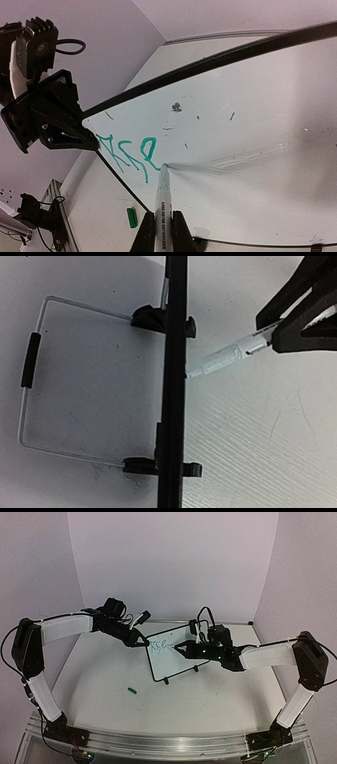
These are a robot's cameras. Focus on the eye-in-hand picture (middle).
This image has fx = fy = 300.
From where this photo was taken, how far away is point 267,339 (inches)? Around 5.9 in
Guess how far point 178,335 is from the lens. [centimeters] Around 8.4 cm
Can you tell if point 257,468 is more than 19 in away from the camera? No
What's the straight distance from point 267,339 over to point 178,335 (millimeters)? Around 82 mm
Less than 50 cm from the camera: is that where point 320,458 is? Yes
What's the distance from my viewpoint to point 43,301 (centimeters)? Around 29.9 cm
